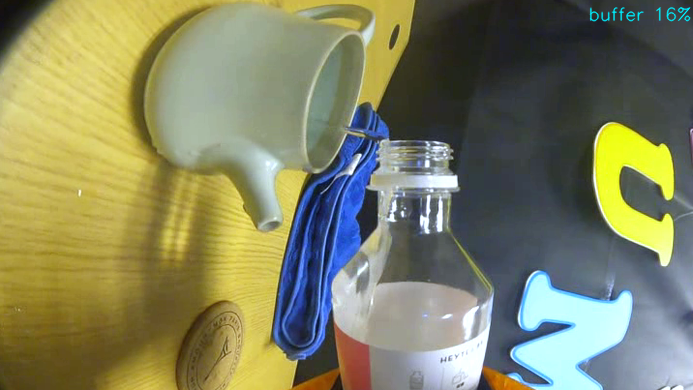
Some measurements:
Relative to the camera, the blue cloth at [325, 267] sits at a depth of 31.1 centimeters.
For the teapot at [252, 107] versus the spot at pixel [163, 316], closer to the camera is the teapot at [252, 107].
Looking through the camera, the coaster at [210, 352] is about 18.2 centimeters away.
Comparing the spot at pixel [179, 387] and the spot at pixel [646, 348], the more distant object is the spot at pixel [646, 348].
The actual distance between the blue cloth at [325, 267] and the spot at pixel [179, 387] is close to 19.6 centimeters.
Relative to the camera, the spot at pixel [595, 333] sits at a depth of 40.7 centimeters.
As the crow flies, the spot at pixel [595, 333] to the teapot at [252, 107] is 68.2 centimeters.
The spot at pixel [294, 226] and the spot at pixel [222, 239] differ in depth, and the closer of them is the spot at pixel [222, 239].
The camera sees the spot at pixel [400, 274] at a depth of 9.0 centimeters.
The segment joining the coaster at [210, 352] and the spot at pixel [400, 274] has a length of 17.8 centimeters.
